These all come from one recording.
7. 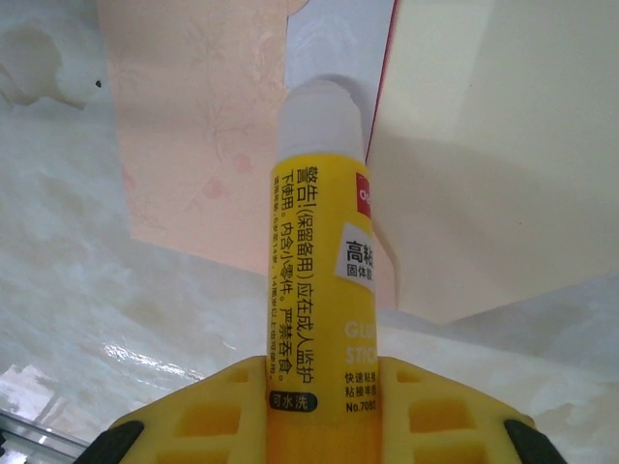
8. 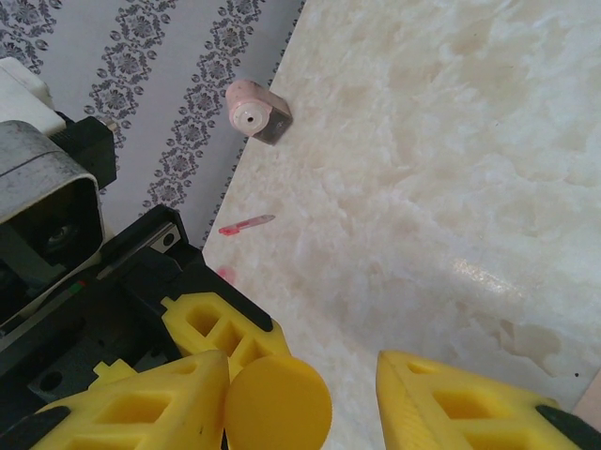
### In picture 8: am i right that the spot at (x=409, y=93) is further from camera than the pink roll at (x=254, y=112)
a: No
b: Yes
a

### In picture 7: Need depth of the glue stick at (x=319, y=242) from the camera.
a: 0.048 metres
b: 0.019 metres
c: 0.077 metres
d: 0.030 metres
c

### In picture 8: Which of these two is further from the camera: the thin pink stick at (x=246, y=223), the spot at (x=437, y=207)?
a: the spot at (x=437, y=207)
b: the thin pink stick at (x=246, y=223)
b

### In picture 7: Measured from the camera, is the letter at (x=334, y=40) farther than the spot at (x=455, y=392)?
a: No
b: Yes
b

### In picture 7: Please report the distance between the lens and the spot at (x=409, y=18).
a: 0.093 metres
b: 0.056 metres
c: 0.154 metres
a

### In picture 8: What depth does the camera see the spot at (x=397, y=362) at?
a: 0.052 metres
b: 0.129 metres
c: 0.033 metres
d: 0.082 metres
d

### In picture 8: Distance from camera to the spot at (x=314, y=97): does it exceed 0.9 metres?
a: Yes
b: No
b

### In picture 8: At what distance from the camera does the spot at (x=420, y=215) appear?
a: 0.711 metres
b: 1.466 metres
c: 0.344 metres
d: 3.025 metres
c

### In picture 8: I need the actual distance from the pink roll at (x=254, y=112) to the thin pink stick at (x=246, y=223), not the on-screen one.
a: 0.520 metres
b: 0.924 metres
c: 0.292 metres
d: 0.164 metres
d

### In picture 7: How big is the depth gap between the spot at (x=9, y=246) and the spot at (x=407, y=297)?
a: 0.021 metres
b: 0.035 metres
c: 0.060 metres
c

